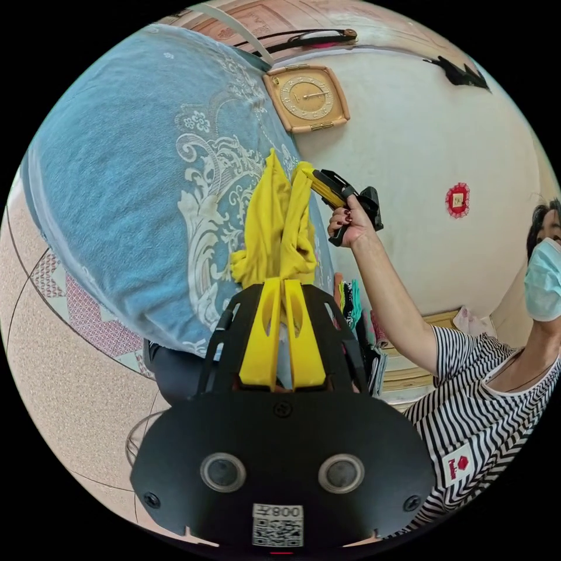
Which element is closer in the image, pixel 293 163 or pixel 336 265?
pixel 293 163

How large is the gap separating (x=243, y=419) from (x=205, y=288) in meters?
0.156

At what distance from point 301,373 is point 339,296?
136.9cm

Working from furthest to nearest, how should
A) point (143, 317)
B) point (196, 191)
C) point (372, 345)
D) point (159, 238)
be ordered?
point (372, 345), point (196, 191), point (143, 317), point (159, 238)

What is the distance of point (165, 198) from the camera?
0.129 m

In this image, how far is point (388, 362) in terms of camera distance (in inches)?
68.44

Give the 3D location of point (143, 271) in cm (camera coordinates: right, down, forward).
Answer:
(-12.9, -1.2, 11.8)

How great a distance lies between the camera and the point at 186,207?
15.6cm

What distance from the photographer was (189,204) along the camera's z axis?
0.526 feet

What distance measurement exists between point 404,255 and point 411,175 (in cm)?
76.8

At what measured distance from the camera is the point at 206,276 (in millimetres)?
176

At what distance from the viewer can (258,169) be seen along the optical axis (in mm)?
348

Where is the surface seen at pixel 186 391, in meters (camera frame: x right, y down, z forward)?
(-0.219, 0.245, 0.285)

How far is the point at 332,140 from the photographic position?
0.795 m

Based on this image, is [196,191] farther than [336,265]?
No

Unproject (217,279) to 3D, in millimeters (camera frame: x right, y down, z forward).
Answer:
(-81, -5, 191)

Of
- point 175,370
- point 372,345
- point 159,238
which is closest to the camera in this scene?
point 159,238

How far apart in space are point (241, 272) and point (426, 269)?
1952 mm

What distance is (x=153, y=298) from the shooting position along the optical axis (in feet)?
0.441

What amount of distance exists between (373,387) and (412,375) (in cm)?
100.1

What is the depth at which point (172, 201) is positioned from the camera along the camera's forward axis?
13.9 centimetres

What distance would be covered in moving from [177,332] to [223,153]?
0.296m

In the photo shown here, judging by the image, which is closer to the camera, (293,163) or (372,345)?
(293,163)
